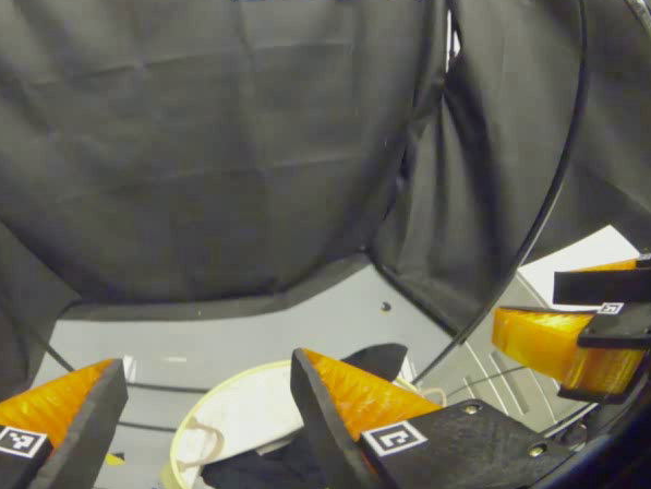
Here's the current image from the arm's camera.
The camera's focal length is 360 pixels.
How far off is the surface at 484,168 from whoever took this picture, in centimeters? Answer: Roughly 112.6 centimeters from the viewpoint.
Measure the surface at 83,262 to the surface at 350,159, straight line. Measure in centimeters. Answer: Around 96.9 centimeters.
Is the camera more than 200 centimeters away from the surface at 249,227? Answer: No
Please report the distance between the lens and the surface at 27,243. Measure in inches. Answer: About 32.0 inches from the camera.
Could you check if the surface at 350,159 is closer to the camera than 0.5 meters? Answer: No
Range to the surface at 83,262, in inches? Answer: 37.5 inches or so.
